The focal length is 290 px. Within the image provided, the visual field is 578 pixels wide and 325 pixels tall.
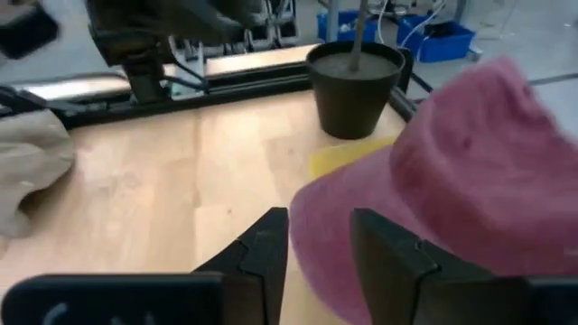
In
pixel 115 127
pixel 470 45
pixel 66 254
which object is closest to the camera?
pixel 66 254

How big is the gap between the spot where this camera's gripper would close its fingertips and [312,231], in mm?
75

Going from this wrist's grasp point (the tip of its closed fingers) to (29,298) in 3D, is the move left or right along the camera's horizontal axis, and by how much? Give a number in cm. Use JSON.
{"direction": "left", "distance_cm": 4.2}

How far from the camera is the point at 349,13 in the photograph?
2.721 metres

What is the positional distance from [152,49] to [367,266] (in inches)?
17.34

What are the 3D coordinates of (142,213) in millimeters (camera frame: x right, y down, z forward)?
(-164, 54, 322)

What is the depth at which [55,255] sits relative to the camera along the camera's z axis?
0.288 m

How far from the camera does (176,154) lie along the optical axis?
1.284 ft

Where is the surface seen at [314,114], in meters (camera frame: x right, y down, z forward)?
(0.036, -0.077, 0.445)

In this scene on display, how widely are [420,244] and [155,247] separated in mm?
280

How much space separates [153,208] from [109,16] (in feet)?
0.708

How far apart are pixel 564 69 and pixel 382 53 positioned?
276.8 centimetres

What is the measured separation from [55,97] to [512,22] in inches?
153.62

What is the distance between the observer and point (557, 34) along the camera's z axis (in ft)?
8.892

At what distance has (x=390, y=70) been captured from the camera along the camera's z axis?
0.351 metres

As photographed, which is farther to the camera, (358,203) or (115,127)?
(115,127)

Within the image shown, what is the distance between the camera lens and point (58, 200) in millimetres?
341

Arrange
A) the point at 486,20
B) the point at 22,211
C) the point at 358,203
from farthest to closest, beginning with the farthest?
the point at 486,20
the point at 22,211
the point at 358,203

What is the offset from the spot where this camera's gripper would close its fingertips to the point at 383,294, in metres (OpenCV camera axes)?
(0.014, 0.016, -0.033)

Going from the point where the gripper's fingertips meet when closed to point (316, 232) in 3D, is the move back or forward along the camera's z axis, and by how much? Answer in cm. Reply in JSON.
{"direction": "forward", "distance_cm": 7.1}

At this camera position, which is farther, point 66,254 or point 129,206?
point 129,206

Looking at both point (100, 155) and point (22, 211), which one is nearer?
point (22, 211)

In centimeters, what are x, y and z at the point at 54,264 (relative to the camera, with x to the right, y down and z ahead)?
(-22.9, 9.7, 28.1)

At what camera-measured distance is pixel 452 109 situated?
0.620 feet

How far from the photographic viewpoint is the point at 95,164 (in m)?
0.385

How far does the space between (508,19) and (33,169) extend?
13.288 ft

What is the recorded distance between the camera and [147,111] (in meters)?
0.458
